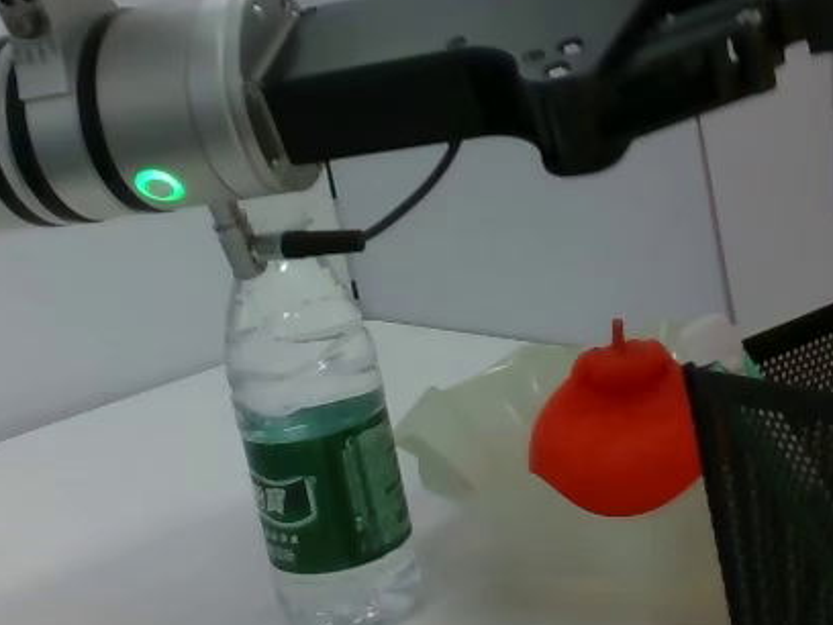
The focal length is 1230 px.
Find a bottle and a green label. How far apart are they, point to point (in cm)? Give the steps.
Bottle: pixel (301, 352), depth ≈ 47.4 cm
Green label: pixel (327, 493), depth ≈ 47.6 cm
Offset across the image ≈ 5.5 cm
Depth offset = 47.6 − 47.4 = 0.2 cm
Total distance = √(offset across the image² + depth offset²) = √(5.5² + 0.2²) = 5.5 cm
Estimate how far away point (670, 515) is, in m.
0.423
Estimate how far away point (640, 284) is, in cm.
75.6
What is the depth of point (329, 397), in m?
0.475
